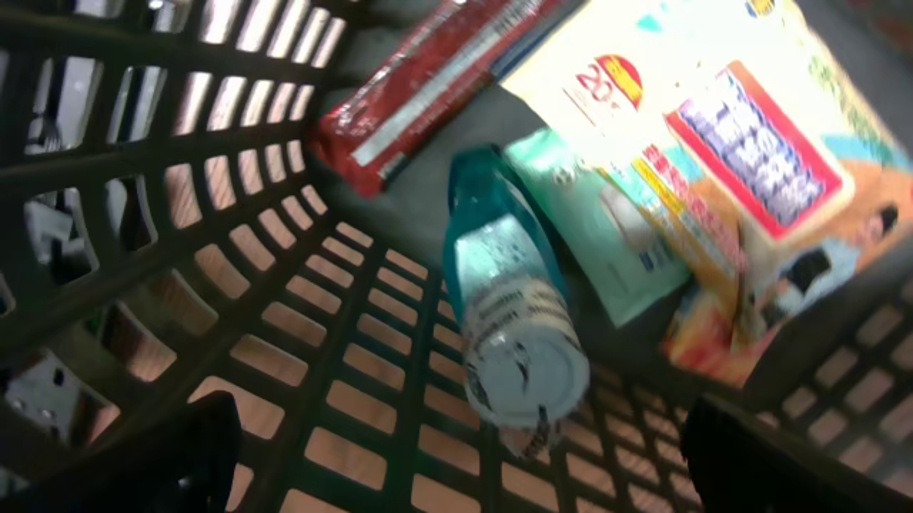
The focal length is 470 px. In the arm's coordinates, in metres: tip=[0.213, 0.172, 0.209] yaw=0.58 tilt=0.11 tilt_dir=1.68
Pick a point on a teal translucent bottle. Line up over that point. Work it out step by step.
Teal translucent bottle: at (528, 365)
Where the gripper would land: (450, 337)
Error right in the picture ≈ 0.019 m
Error up in the picture ≈ 0.000 m
Picture right, in the arm's axes = (cos(yaw), sin(yaw)) = (cos(0.58), sin(0.58)) = (0.836, 0.548)
Picture up, in the arm's axes = (-sin(yaw), cos(yaw)) = (-0.548, 0.836)
Move = error right · picture right + error up · picture up = 0.019 · (0.836, 0.548) + 0.000 · (-0.548, 0.836) = (0.016, 0.010) m
Target = tip + move = (0.213, 0.172) + (0.016, 0.010) = (0.229, 0.182) m
Distance to move = √(0.016² + 0.010²) = 0.019 m
Lined up already (within 0.02 m)? 0.019 < 0.02, so yes
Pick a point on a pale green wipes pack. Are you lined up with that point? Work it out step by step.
Pale green wipes pack: at (635, 271)
Where the gripper would land: (450, 337)
Error right in the picture ≈ 0.108 m
Error up in the picture ≈ -0.035 m (as if seen from straight overhead; perspective puts the point's pixel above the landing spot)
Picture right, in the arm's axes = (cos(yaw), sin(yaw)) = (cos(0.58), sin(0.58)) = (0.836, 0.548)
Picture up, in the arm's axes = (-sin(yaw), cos(yaw)) = (-0.548, 0.836)
Move = error right · picture right + error up · picture up = 0.108 · (0.836, 0.548) + (-0.035) · (-0.548, 0.836) = (0.109, 0.030) m
Target = tip + move = (0.213, 0.172) + (0.109, 0.030) = (0.322, 0.202) m
Distance to move = √(0.109² + 0.030²) = 0.113 m
Lined up (within 0.02 m)? 0.113 ≥ 0.02, so no
